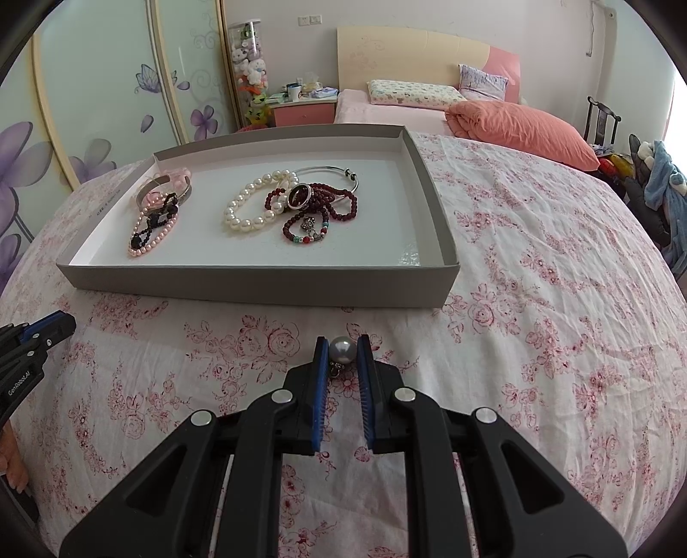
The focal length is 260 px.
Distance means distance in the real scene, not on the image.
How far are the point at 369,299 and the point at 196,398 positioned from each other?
0.343ft

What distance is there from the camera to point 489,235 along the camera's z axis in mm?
180

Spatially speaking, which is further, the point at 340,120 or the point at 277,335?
the point at 340,120

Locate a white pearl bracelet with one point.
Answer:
(251, 206)

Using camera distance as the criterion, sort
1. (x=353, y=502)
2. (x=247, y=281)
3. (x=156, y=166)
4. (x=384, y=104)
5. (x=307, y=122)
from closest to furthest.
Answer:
(x=353, y=502) → (x=247, y=281) → (x=156, y=166) → (x=384, y=104) → (x=307, y=122)

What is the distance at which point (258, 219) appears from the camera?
0.601ft

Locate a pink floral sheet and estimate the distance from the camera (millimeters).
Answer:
[537, 301], 140 millimeters

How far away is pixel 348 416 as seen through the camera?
10.7 cm

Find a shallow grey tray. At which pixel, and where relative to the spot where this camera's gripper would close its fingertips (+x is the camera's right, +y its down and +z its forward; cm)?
(258, 283), offset (-4.3, -3.4, -0.2)

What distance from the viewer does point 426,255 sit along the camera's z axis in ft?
0.53

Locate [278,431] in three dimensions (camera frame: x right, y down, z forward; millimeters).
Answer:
(-19, 44, 65)

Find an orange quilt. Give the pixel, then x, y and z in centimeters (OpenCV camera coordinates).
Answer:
(524, 129), at (73.2, -60.1, 75.3)

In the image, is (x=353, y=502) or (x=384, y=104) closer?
(x=353, y=502)

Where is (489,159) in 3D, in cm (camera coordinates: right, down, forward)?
(18.4, -14.9, 27.2)

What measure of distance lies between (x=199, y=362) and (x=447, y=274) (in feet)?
0.45

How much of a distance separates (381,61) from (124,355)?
7.063 feet

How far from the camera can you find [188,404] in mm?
108

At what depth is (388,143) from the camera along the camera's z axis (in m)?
0.25

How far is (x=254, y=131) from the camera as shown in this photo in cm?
25.5

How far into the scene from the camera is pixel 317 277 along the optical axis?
0.397 ft

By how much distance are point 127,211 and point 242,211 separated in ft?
0.57
